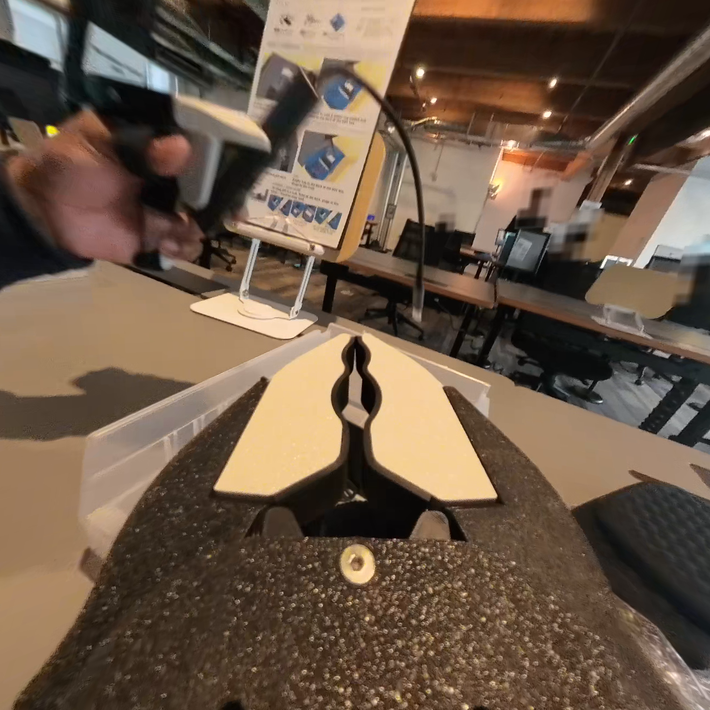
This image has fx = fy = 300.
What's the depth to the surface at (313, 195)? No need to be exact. 22 inches
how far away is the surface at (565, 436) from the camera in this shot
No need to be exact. 19 inches
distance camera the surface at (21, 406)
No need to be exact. 12 inches
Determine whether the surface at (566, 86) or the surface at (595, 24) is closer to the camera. the surface at (595, 24)
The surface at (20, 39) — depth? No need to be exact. 182 inches
